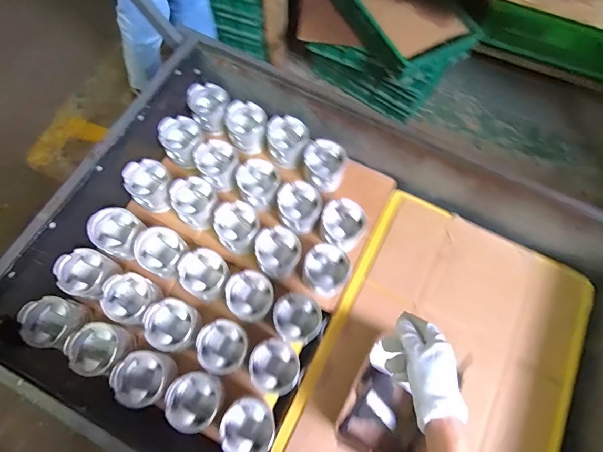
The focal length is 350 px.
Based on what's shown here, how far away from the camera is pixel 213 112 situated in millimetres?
815

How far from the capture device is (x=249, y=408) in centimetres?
62.4

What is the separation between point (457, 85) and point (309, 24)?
69.7 cm

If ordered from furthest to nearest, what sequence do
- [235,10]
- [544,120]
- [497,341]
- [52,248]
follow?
[544,120]
[235,10]
[497,341]
[52,248]

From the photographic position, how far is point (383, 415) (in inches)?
26.08

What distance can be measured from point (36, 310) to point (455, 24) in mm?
1431

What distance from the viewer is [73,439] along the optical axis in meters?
1.040

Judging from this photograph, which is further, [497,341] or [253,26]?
[253,26]

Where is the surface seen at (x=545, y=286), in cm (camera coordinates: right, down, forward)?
(54.4, 13.5, 78.7)

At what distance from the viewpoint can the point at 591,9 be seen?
909mm

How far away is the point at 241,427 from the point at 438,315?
1.501 feet

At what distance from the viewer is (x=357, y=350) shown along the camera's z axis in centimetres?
72.6

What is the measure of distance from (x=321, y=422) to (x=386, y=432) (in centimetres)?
12.1

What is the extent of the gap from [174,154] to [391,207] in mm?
508

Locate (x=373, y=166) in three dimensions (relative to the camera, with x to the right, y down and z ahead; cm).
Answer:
(17.3, -14.3, 84.9)

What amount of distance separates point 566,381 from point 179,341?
2.546ft

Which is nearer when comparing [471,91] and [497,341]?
[497,341]

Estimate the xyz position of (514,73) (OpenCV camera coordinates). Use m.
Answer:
(0.862, -0.616, 1.430)

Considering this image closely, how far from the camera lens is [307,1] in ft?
4.186

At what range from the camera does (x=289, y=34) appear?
134.6 cm

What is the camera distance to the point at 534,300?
0.772m

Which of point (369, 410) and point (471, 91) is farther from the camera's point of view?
point (471, 91)

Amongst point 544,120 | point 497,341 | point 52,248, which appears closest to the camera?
point 52,248
